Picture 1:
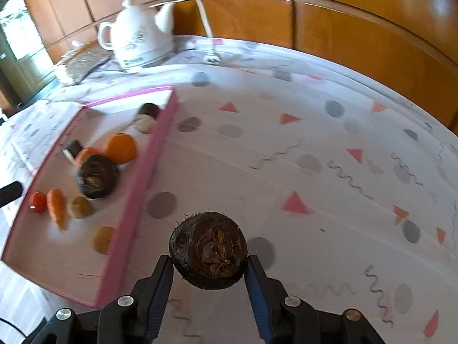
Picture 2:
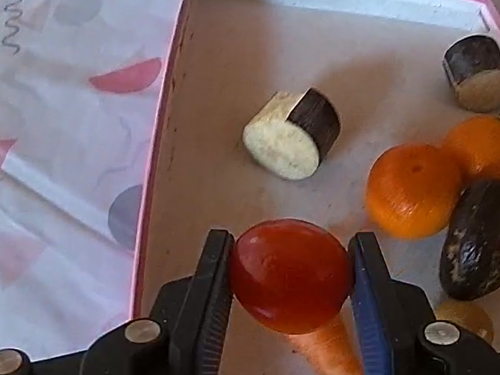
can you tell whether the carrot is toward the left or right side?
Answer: right
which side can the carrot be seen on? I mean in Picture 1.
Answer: left
